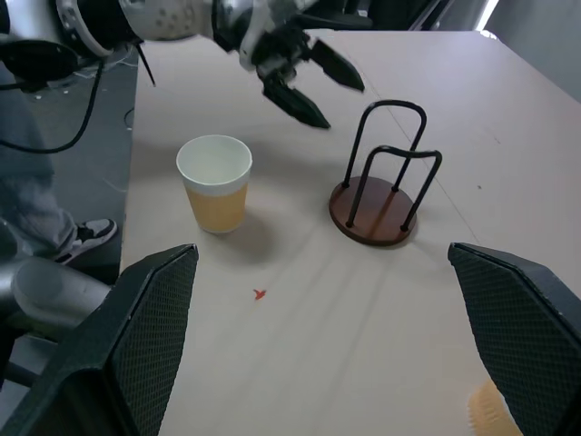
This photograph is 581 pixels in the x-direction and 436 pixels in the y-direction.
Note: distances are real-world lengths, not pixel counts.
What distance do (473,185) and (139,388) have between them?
1.660 ft

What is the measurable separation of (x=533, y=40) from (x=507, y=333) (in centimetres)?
116.8

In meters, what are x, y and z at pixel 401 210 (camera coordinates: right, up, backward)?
(0.137, 0.012, -0.430)

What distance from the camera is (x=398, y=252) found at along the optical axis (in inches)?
15.66

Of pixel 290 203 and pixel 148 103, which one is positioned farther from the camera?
pixel 148 103

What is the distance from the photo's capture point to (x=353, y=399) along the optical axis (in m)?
0.295

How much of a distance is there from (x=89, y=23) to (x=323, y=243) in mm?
315

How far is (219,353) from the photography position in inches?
12.05

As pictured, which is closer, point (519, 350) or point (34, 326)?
point (519, 350)

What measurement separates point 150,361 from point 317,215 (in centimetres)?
35.8

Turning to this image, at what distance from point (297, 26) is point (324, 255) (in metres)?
0.229

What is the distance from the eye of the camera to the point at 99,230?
1329 mm

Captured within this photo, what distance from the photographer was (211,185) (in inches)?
12.62

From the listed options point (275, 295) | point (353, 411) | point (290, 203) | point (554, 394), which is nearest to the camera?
point (554, 394)

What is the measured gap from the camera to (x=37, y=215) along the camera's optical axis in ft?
3.344

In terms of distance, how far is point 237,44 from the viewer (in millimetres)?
362

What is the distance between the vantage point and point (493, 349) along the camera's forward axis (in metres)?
0.083

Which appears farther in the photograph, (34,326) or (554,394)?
(34,326)

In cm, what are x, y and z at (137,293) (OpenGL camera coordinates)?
(-2.9, -1.4, -7.0)

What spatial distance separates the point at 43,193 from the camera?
1.002 meters

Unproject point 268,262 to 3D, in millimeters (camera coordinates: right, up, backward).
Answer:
(-19, -43, -373)

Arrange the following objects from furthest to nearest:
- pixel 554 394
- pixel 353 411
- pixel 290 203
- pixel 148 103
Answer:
pixel 148 103
pixel 290 203
pixel 353 411
pixel 554 394

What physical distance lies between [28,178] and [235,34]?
847 mm
